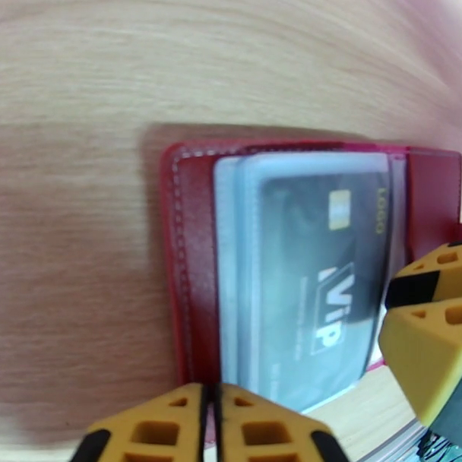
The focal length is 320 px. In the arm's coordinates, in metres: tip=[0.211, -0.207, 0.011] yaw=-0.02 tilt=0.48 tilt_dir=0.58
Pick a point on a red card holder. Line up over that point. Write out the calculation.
Red card holder: at (188, 162)
Going straight down, the gripper lands at: (205, 384)
Gap right in the image ≈ -0.007 m
Gap up in the image ≈ 0.068 m
Image right, in the arm's axes = (cos(yaw), sin(yaw)) = (cos(-0.02), sin(-0.02)) = (1.000, -0.020)
Image up, in the arm's axes = (-sin(yaw), cos(yaw)) = (0.020, 1.000)
Move = gap right × image right + gap up × image up = -0.007 × (1.000, -0.020) + 0.068 × (0.020, 1.000) = (-0.006, 0.068) m
Target = tip + move = (0.211, -0.207) + (-0.006, 0.068) = (0.205, -0.139) m
Length of the move = √((-0.006)² + 0.068²) = 0.068 m
Lined up already (within 0.02 m)? 0.068 ≥ 0.02, so no
